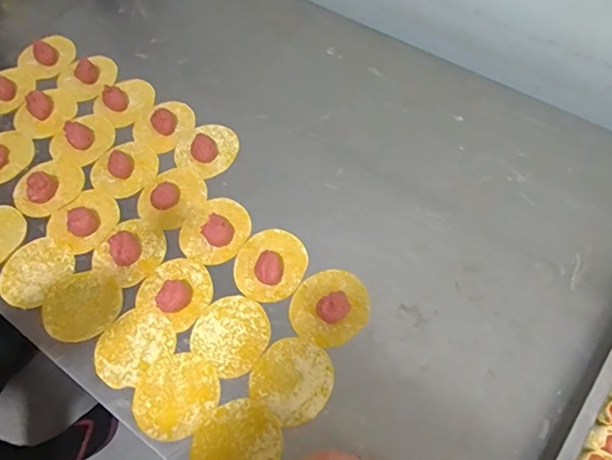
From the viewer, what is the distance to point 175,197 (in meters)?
0.60

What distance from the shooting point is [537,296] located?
1.700 ft

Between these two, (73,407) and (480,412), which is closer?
(480,412)

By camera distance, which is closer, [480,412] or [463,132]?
[480,412]

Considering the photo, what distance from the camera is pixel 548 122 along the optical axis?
0.63 metres

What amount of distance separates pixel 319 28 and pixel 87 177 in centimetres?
39.0

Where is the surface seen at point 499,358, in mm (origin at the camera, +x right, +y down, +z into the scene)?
(197, 130, 494)

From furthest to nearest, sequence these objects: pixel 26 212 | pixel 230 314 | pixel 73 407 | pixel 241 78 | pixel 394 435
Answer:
pixel 73 407
pixel 241 78
pixel 26 212
pixel 230 314
pixel 394 435

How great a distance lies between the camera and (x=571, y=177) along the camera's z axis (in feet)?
1.93

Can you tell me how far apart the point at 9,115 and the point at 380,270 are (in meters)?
0.55

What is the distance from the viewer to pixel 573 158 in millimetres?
599

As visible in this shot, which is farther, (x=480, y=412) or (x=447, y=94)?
(x=447, y=94)

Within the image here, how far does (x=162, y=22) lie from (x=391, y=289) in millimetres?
536

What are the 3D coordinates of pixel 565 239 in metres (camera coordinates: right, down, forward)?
(0.292, 0.011, 0.548)

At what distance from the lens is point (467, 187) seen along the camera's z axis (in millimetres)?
587

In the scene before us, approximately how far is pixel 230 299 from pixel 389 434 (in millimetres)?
214

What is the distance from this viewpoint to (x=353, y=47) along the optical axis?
2.309 ft

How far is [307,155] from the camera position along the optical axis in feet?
2.05

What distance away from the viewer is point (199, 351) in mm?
511

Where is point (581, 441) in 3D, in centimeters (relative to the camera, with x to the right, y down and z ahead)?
(23.4, 18.0, 41.4)

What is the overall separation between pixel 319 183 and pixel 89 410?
3.272 ft

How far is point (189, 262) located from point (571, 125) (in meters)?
0.51

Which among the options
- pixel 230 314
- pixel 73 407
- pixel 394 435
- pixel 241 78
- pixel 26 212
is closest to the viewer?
pixel 394 435
